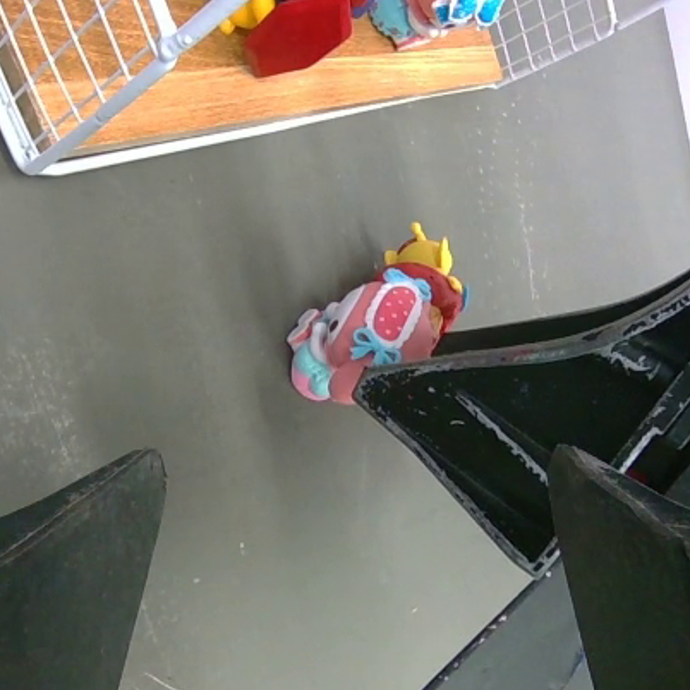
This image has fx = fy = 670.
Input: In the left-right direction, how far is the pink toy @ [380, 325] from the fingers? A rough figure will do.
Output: Right by 1cm.
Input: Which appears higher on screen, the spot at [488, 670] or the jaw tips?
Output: The jaw tips.
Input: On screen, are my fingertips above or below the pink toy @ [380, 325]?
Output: Below.
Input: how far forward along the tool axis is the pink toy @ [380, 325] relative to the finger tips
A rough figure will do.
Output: 8cm.
